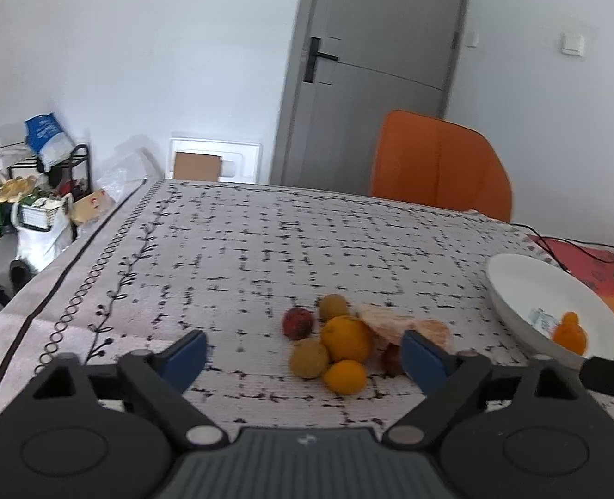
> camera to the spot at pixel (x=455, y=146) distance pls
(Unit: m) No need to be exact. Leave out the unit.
0.9
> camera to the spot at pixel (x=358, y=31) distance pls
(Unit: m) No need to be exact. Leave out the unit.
1.4
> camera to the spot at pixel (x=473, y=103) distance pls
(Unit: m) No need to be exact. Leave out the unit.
1.4
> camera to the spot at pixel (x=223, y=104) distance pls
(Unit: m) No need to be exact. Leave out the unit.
1.6
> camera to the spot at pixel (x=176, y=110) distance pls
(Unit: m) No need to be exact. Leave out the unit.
1.5
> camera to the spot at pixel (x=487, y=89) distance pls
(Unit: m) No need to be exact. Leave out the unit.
1.3
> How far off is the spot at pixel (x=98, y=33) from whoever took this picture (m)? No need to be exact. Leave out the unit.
1.2
